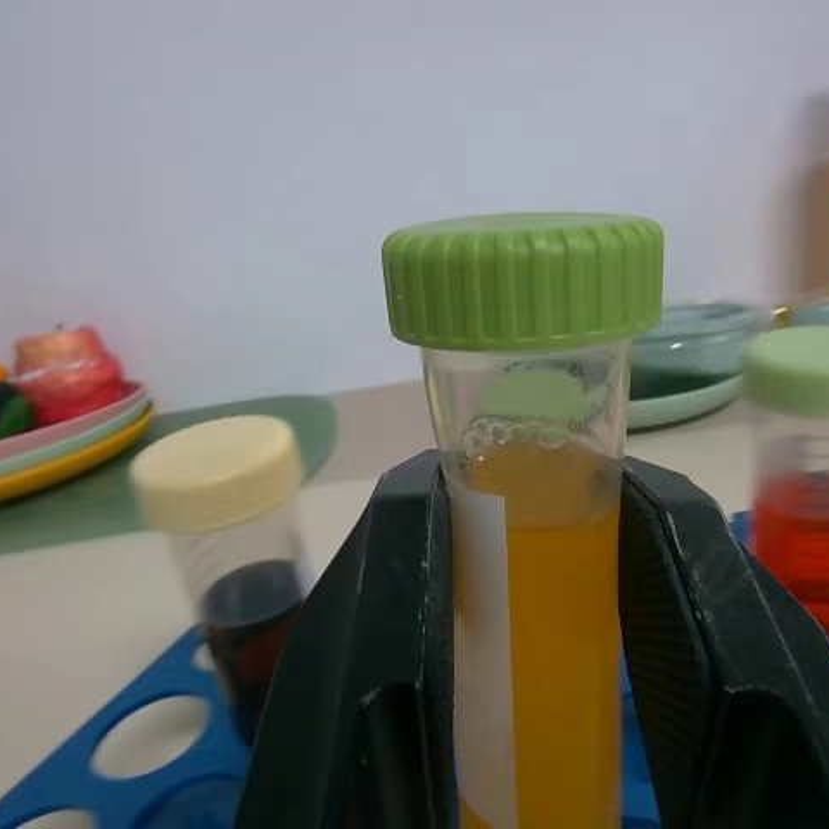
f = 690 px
**Question:** For a narrow frame that holds only half the photo, left or right, which half should go in so the cream cap near [215, 474] is included? Format: JSON
**Answer:** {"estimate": "left"}

**Question:** Asked which side of the green cap near [513, 280] the cream cap near [215, 474] is on, which answer would be the truth, right or left? Format: JSON
**Answer:** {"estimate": "left"}

**Question:** If the cream cap near [215, 474] gets picked up only if it is not closer to the camera than the green cap near [513, 280], does the cream cap near [215, 474] get picked up? Format: JSON
**Answer:** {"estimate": "yes"}

**Question:** If this image loads line by line from the top down, which of the green cap near [513, 280] or the cream cap near [215, 474] appears on screen first? Format: JSON
**Answer:** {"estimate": "the green cap"}

**Question:** Leaving out the nearer of the cream cap near [215, 474] and the green cap near [513, 280] to the camera, is the green cap near [513, 280] the one left? Format: JSON
**Answer:** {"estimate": "no"}

